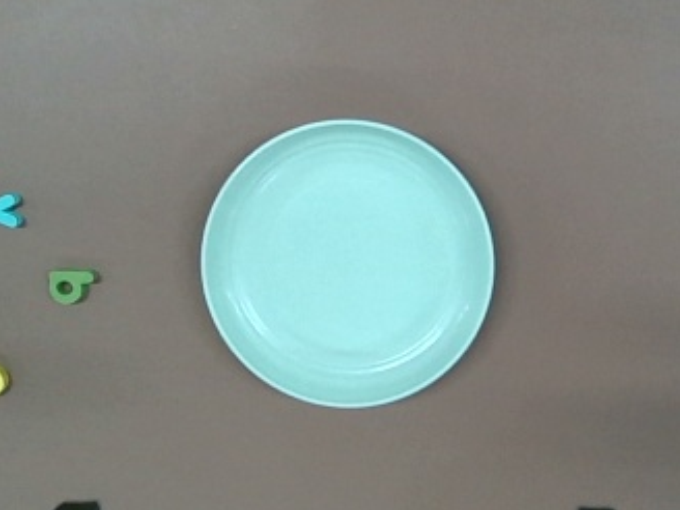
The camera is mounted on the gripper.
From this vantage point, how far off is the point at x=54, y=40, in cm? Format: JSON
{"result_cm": 56.3}
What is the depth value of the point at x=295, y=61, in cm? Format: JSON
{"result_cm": 54.6}
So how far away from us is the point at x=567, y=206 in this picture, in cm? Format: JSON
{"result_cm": 54.2}
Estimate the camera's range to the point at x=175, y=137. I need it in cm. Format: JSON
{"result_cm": 56.6}
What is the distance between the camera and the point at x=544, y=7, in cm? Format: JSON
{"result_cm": 52.0}
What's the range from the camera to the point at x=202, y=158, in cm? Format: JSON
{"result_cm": 56.6}
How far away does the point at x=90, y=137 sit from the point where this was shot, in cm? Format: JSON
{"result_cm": 57.3}
